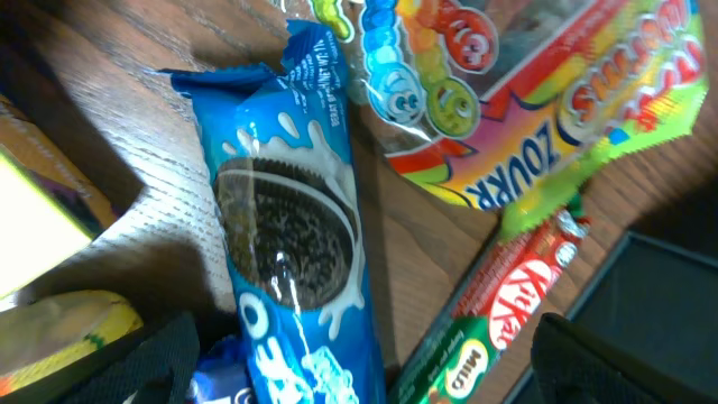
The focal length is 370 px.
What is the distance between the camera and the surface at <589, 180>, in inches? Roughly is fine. Roughly 7 inches from the viewpoint.
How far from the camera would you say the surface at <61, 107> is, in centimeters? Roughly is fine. About 11 centimeters from the camera.
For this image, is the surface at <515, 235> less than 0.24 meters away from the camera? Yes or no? Yes
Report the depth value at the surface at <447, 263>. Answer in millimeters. Estimated at 162 millimeters.
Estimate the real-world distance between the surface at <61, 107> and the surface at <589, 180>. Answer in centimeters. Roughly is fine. My estimate is 21 centimeters.
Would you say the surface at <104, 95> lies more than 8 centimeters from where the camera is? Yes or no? Yes
